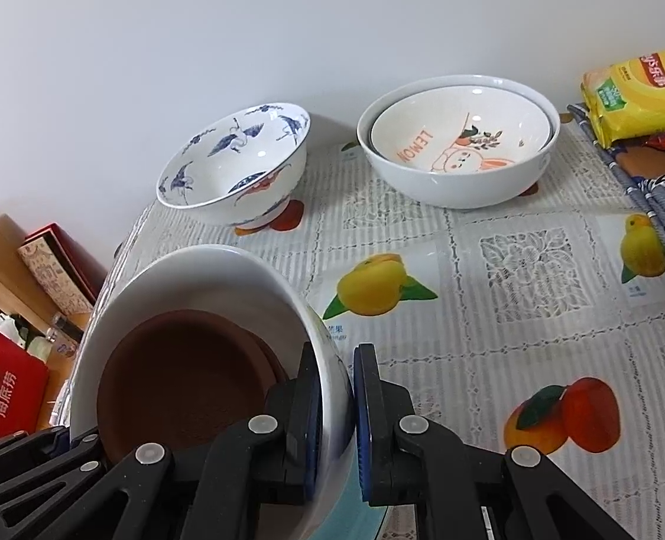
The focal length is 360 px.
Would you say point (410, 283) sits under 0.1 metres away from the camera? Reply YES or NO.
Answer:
NO
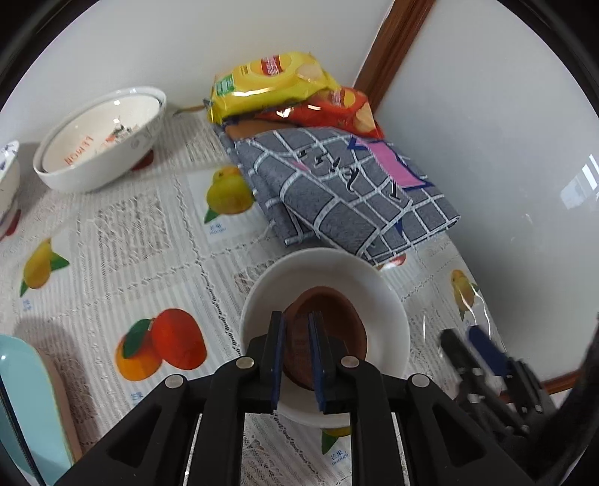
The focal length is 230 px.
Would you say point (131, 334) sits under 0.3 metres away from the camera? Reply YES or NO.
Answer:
YES
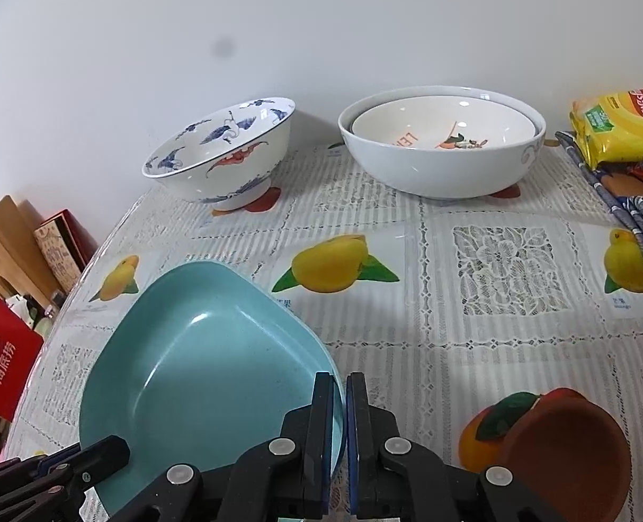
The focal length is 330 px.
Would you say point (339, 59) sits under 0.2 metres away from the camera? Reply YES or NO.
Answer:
NO
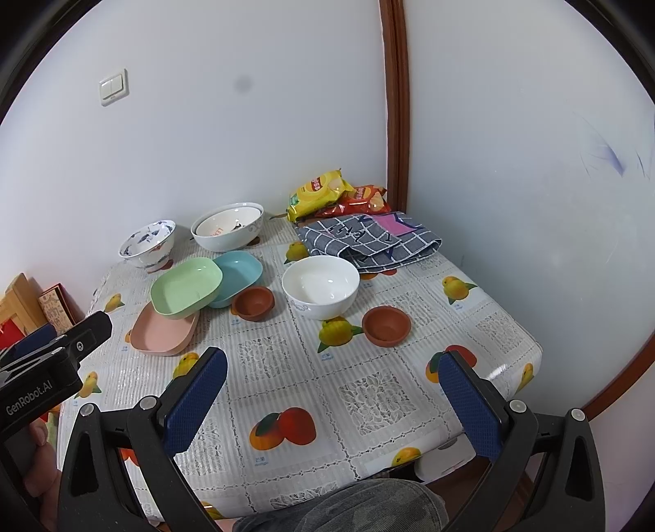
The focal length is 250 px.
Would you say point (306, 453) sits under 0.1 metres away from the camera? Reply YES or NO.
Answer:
NO
